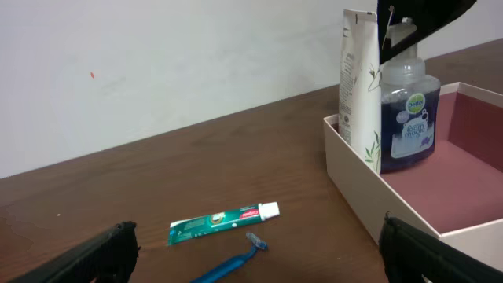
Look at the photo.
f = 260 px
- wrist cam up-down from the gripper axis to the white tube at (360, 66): 3.1 cm up
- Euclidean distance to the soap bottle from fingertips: 27.0 cm
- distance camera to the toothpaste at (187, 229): 32.3 cm
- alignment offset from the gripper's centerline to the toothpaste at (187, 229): 8.4 cm to the left, 17.0 cm down
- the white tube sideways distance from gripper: 9.9 cm to the right
